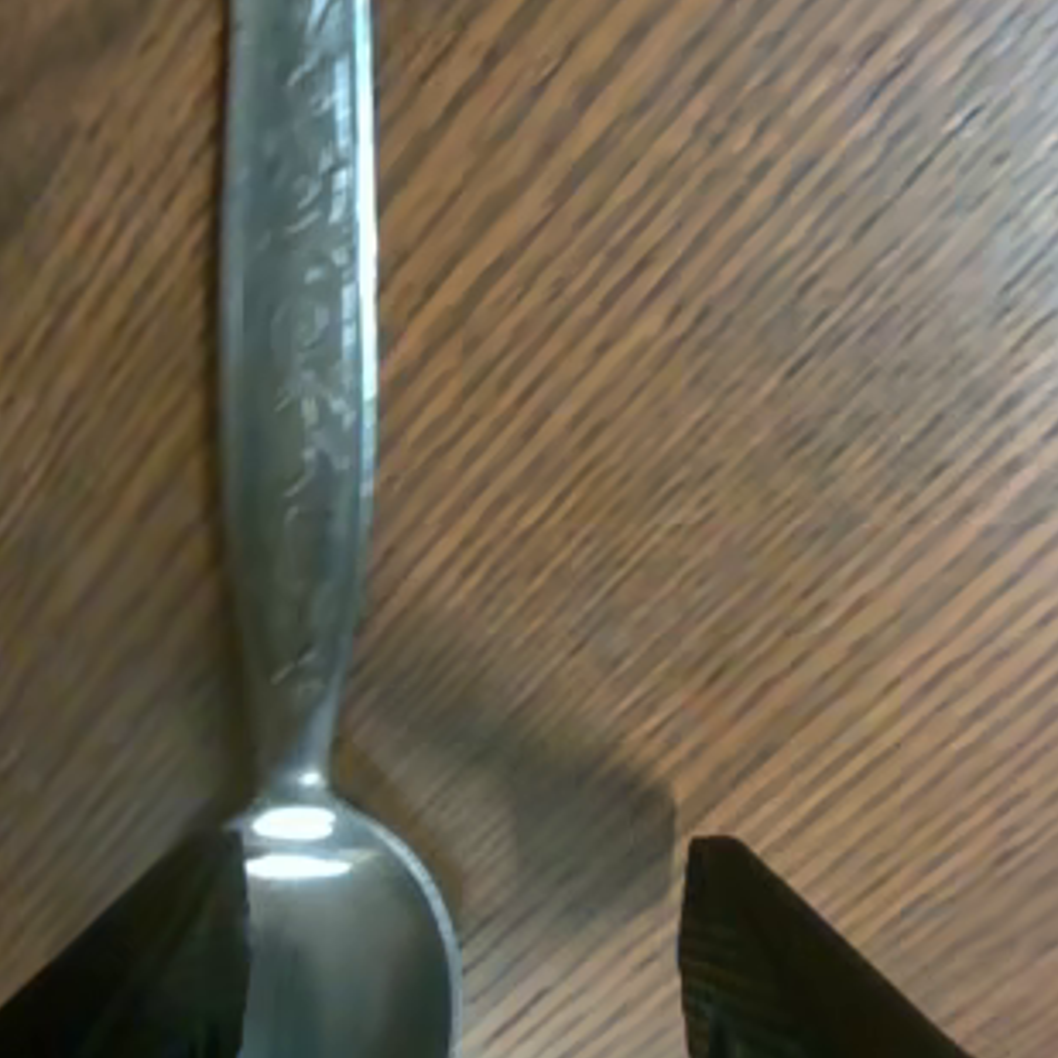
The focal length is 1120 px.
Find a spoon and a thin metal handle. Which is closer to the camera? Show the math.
Spoon: pixel (350, 933), depth ≈ 10.2 cm
Thin metal handle: pixel (299, 237), depth ≈ 8.0 cm
Depths: 8.0 < 10.2
Closer: thin metal handle
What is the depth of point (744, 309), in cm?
8.1
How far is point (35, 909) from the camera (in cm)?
10.5
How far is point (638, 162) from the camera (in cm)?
7.7
